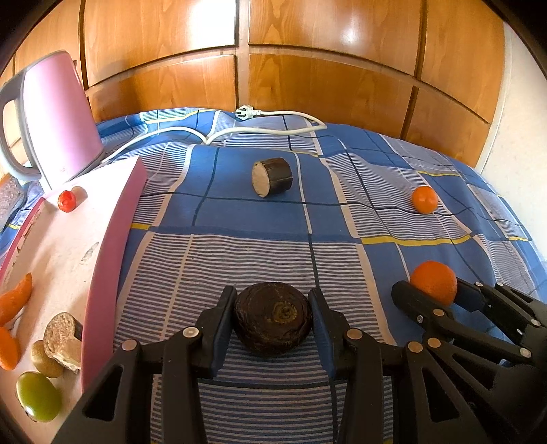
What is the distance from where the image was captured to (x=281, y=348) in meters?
0.09

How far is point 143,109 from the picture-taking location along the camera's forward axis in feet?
1.08

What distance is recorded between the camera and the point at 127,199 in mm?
150

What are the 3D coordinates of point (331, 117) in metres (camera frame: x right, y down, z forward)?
(0.127, -0.254, 0.380)

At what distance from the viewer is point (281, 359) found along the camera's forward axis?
0.323 feet

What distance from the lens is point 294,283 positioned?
134 mm

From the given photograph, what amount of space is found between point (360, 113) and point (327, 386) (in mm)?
478

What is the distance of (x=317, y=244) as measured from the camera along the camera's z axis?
16.1 cm

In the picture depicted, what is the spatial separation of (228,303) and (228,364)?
3.5cm

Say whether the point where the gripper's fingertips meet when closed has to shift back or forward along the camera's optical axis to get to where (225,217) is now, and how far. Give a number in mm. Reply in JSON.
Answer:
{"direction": "forward", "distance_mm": 45}

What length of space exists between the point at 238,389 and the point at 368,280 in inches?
4.38

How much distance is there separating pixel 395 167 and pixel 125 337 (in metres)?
0.37

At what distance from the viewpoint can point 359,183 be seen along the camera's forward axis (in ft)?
0.74

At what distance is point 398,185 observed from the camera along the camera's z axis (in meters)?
0.23

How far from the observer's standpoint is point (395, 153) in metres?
0.31

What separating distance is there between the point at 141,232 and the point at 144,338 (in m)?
0.10

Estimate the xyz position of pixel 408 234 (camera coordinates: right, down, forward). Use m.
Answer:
(0.133, -0.003, 0.173)

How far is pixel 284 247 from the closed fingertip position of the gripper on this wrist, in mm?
39

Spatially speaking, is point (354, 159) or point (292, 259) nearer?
point (292, 259)

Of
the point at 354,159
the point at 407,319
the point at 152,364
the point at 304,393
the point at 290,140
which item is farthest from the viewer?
the point at 290,140

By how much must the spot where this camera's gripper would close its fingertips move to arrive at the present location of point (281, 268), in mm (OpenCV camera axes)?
(7, -14, 12)

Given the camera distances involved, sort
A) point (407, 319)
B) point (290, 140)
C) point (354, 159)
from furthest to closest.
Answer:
1. point (290, 140)
2. point (354, 159)
3. point (407, 319)

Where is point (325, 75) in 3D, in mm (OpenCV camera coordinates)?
(107, -319, 314)

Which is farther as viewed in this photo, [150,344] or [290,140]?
[290,140]

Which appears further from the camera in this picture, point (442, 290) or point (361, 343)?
point (442, 290)

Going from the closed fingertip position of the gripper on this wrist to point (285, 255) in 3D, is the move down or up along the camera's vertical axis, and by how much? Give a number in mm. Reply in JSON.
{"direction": "up", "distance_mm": 22}

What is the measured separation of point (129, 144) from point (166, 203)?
0.703ft
